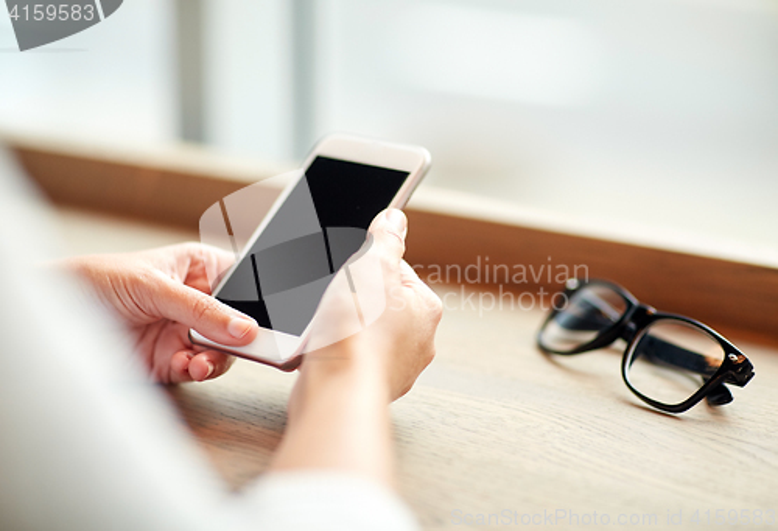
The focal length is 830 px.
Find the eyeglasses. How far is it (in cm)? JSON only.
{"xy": [651, 346], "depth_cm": 46.1}
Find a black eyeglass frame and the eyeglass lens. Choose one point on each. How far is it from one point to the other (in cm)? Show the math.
Black eyeglass frame: pixel (637, 332), depth ≈ 46.3 cm
Eyeglass lens: pixel (672, 362), depth ≈ 45.0 cm
Offset across the image ≈ 2.2 cm
Depth offset = 46.3 - 45.0 = 1.3 cm
Straight-line distance = √(offset across the image² + depth offset²) = √(2.2² + 1.3²) = 2.6 cm
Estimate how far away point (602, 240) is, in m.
0.531
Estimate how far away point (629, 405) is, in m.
0.421
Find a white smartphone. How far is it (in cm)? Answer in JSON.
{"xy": [311, 240], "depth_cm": 44.4}
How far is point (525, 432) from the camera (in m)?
0.392
